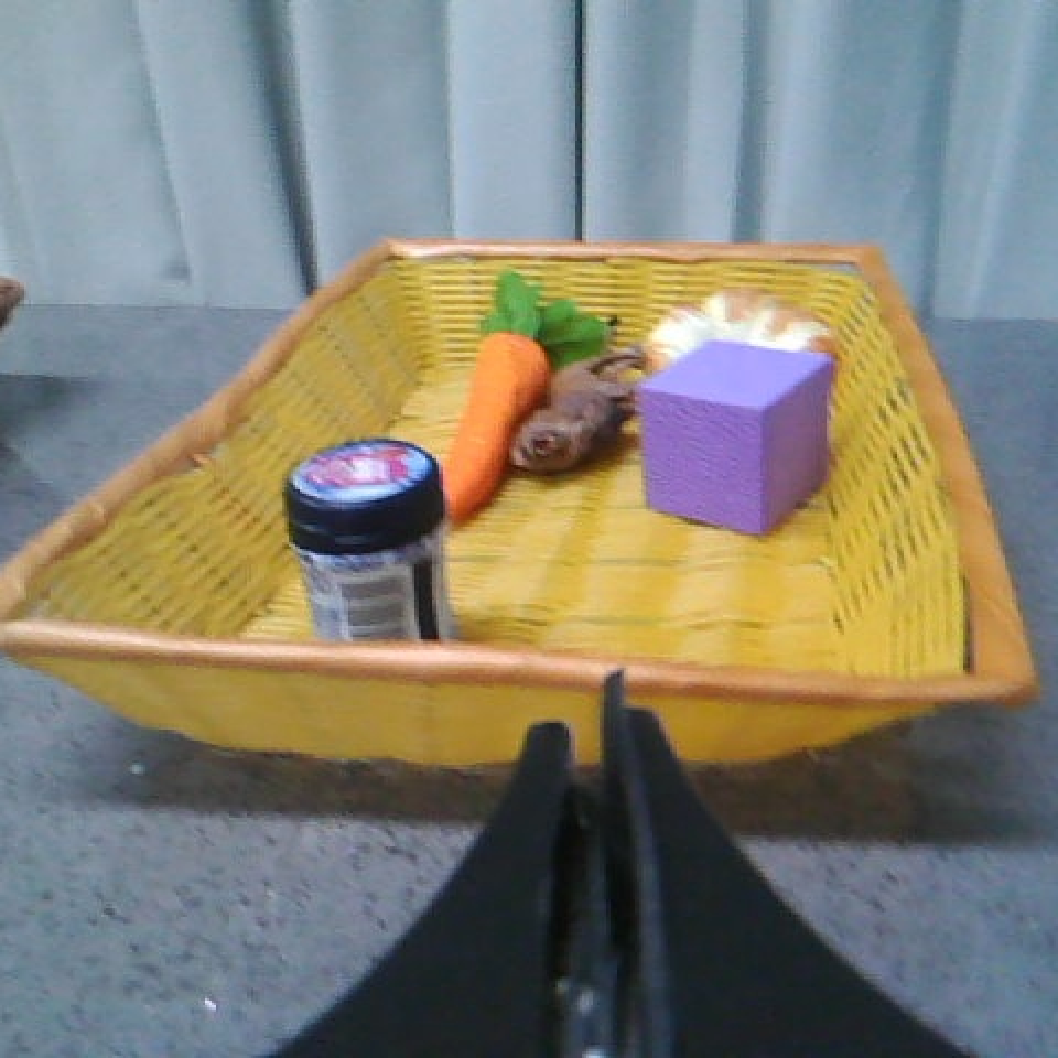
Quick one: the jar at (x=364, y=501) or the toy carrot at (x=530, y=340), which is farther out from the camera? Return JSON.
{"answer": "toy carrot"}
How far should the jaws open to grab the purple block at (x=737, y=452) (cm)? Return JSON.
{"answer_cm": 8.1}
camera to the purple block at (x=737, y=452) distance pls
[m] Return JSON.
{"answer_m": 0.431}
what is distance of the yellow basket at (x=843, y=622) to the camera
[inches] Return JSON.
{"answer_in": 14.9}
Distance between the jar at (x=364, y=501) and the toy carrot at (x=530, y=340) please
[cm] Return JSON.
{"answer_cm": 25.0}
